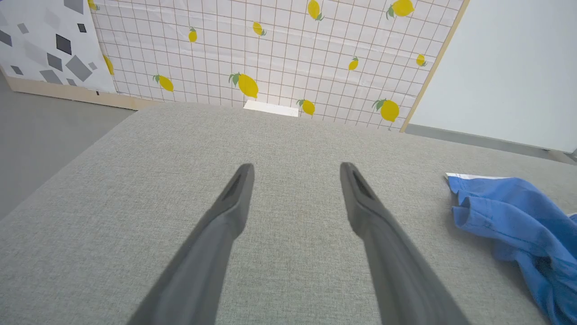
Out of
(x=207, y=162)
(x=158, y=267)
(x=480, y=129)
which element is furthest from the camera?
(x=480, y=129)

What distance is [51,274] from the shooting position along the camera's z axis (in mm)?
170

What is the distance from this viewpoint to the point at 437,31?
0.731 m

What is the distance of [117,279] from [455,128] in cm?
140.6

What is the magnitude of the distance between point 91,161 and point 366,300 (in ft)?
1.137

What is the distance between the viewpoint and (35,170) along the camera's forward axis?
0.686 m

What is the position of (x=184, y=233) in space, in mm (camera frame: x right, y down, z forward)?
(-97, 75, 209)

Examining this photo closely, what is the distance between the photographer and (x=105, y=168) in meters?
0.269

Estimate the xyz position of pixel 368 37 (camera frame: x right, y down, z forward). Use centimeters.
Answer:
(28.4, -40.1, 76.0)

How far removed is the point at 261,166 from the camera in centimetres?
29.2

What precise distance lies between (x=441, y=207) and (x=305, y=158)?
183 mm

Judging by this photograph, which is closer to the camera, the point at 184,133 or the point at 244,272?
the point at 244,272

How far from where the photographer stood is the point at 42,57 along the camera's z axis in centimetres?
87.4

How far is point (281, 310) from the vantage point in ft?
0.556

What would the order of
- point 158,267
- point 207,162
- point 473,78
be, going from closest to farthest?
point 158,267
point 207,162
point 473,78

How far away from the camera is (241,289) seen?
0.178 m

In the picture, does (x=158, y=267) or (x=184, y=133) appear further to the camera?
(x=184, y=133)

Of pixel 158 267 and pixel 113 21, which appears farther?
pixel 113 21

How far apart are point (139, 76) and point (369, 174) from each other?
1.001 metres

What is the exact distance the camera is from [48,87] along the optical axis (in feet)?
3.175

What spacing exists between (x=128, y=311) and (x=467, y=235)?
33.2cm

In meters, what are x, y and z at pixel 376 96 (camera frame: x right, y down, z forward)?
(0.357, -0.229, 0.880)

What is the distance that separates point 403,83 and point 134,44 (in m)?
1.033
